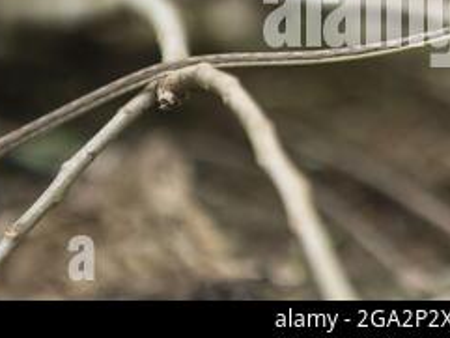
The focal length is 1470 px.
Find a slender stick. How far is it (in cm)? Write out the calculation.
Pixel: (281, 180)
Edge pixels: (204, 64), (350, 297)
Size in the image = sqrt((350 - 204)^2 + (297 - 64)^2) = 275 px
Real size: about 10.4 cm
Depth = focal length * real size / size in the image = 1470 * 10.4 / 275 = 55.6 cm
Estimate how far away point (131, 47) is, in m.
0.89
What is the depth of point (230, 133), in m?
0.86
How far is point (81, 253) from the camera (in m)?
0.69
